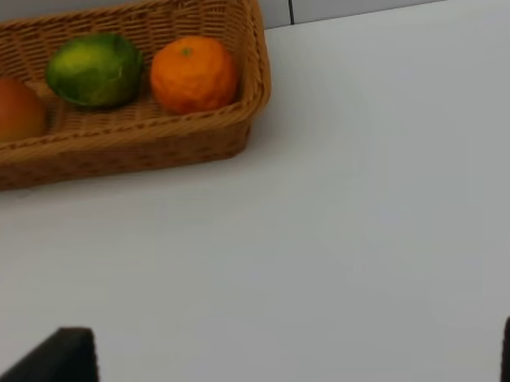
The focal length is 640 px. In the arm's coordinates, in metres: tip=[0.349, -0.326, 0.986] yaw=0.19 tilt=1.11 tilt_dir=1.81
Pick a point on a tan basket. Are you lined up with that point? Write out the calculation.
Tan basket: at (132, 138)
Spot straight below the gripper: below the image
Offset right in the image: about -0.135 m
Offset up in the image: about 0.296 m
Image right, in the arm's axes = (cos(yaw), sin(yaw)) = (cos(0.19), sin(0.19)) = (0.982, 0.189)
Image up, in the arm's axes = (-sin(yaw), cos(yaw)) = (-0.189, 0.982)
Move = offset right * image right + offset up * image up = -0.135 * (0.982, 0.189) + 0.296 * (-0.189, 0.982) = (-0.189, 0.265) m
Target = tip + move = (0.349, -0.326) + (-0.189, 0.265) = (0.160, -0.061) m
Distance to move = sqrt((-0.189)^2 + 0.265^2) = 0.325 m
Lined up (within 0.02 m)? 0.325 >= 0.02, so no
